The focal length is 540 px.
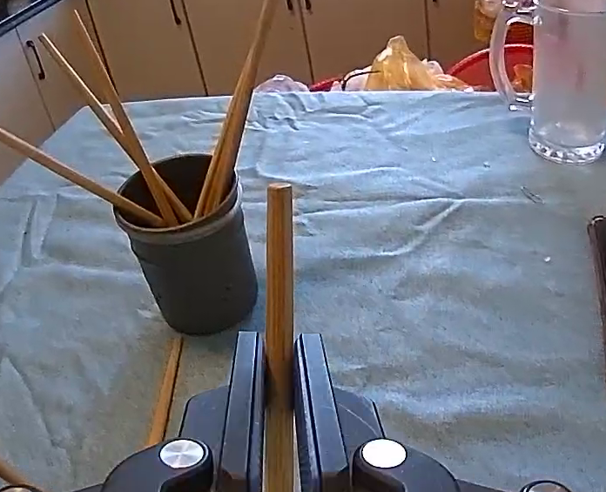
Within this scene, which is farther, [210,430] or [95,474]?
[95,474]

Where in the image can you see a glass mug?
(571, 77)

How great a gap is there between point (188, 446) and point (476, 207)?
1.294 ft

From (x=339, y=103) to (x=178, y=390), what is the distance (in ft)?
1.295

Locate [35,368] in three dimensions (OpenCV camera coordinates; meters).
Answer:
(-0.198, 0.095, 0.356)

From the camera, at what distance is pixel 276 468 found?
0.118 metres

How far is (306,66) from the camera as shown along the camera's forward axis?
159.2 cm

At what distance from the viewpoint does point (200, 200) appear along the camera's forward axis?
13.08 inches

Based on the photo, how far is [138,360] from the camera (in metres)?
0.356

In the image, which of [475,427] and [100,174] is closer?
[475,427]

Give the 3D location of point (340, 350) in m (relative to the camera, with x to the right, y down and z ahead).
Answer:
(0.025, 0.068, 0.344)

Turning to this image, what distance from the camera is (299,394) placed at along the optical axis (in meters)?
0.104

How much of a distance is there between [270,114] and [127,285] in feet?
0.933

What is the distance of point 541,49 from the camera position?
431 millimetres

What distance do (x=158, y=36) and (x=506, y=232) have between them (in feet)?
4.983

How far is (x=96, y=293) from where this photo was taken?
0.415m

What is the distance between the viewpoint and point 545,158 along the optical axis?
0.473 meters

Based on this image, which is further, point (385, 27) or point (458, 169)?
point (385, 27)
